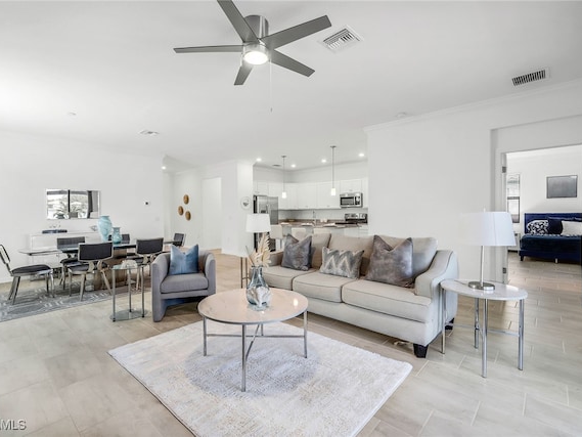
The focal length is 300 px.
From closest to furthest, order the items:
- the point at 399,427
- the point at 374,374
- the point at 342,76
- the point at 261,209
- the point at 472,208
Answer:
the point at 399,427
the point at 374,374
the point at 342,76
the point at 472,208
the point at 261,209

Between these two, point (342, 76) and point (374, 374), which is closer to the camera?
point (374, 374)

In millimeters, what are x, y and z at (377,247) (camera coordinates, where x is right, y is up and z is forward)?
(914, -303, 3172)

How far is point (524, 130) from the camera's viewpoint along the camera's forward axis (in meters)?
4.09

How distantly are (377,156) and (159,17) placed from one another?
4.01m

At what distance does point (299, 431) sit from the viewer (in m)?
1.66

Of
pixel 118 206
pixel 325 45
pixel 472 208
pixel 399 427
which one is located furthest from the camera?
pixel 118 206

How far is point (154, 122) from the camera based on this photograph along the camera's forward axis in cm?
475

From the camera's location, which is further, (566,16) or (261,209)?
(261,209)

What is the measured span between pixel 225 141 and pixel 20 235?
13.8 feet

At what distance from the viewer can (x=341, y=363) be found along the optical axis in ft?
7.82

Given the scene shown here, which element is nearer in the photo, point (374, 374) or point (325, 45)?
point (374, 374)

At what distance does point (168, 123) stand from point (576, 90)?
18.3 feet

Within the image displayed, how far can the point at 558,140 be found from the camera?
387 cm

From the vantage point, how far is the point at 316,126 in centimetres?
520

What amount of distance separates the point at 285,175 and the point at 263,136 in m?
4.68

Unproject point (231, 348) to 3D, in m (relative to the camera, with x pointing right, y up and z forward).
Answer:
(-0.54, -1.17, 2.66)

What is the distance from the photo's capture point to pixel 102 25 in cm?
232

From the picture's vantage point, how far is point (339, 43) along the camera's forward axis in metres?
2.65

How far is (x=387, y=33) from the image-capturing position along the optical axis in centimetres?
253

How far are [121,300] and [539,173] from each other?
10145 mm

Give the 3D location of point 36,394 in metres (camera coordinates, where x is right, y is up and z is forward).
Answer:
(-1.78, -1.23, 2.01)

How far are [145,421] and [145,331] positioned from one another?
146 cm
